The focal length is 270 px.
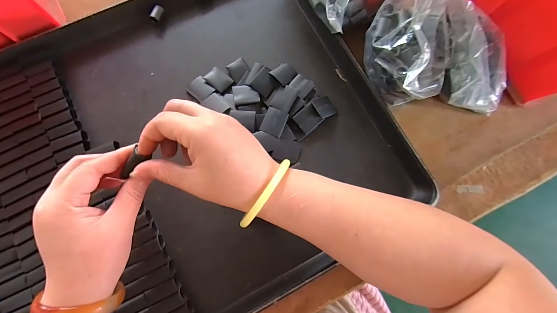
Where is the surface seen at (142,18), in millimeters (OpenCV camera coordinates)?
(-176, -180, 346)

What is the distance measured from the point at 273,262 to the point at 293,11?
0.325 m

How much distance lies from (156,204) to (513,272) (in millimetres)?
343

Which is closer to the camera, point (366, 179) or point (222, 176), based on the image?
point (222, 176)

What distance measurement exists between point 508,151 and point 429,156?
10.5cm

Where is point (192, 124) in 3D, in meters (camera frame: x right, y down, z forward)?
(-0.065, -0.024, 0.203)

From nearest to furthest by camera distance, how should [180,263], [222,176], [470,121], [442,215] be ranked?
[222,176] < [442,215] < [180,263] < [470,121]

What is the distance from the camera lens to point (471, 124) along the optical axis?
0.336 metres

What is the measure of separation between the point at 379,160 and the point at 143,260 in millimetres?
288

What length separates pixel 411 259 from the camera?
220 millimetres

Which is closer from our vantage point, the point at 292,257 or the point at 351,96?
the point at 292,257

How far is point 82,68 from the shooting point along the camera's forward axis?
0.336m

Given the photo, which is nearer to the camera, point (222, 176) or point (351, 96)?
point (222, 176)

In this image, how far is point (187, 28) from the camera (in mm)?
355

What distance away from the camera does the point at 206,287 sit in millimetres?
284

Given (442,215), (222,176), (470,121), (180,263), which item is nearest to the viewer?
(222,176)

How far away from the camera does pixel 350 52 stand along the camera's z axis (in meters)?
0.328

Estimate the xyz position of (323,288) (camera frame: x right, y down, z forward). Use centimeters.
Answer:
(5.2, 15.2, 30.6)

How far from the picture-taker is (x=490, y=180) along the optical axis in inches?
13.35

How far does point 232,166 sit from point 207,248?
0.137 m

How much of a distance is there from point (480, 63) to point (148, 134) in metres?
0.307

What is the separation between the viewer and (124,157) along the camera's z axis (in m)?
0.234

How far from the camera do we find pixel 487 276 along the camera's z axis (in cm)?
21.5
